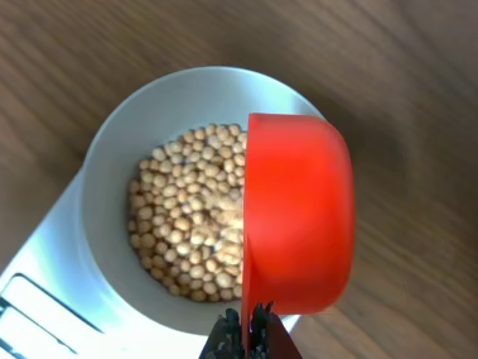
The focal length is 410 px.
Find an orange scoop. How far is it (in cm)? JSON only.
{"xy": [299, 194], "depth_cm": 10.3}
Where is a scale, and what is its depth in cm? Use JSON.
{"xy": [78, 358], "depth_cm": 22.8}
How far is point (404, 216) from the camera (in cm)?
26.6
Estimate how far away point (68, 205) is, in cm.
23.6
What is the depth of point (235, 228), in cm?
20.7
